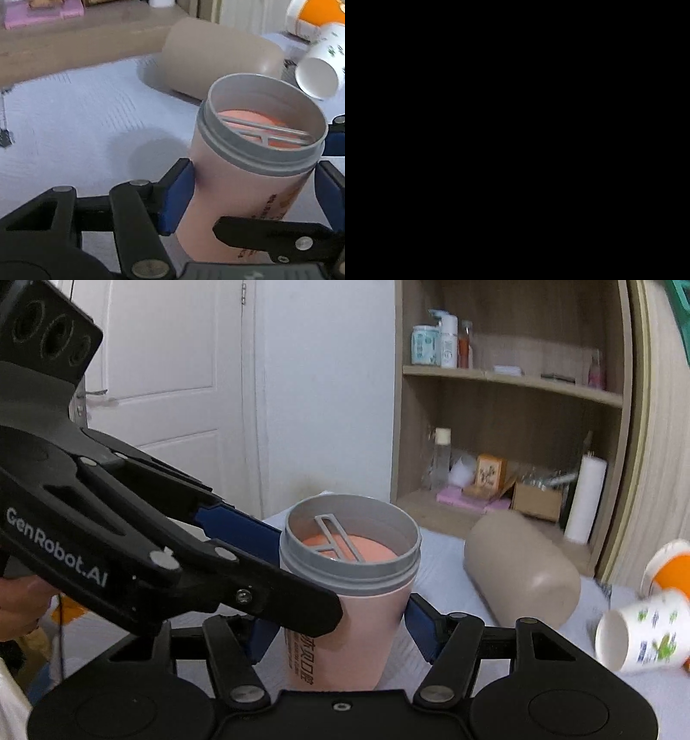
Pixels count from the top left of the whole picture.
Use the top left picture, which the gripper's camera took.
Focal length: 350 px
Measured in 3D, the distance from the pink cup near (248, 170) to the table near (59, 132) is 22.3 cm.
Measured in 3D, the distance from the point at (196, 106) to the point at (321, 234) is 23.4 cm.
Measured in 3D, the distance from the point at (67, 213) to the point at (289, 122) is 11.3 cm.
Measured in 3D, the distance from the point at (288, 29) to the point at (24, 250) is 46.9 cm.
The depth at the table near (59, 132) is 31.4 cm.
The depth of the point at (67, 213) is 9.0 cm.
Along the camera's viewing axis, the pink cup near (248, 170) is 13.7 cm out.
The camera sees the point at (196, 106) at a depth of 35.0 cm.
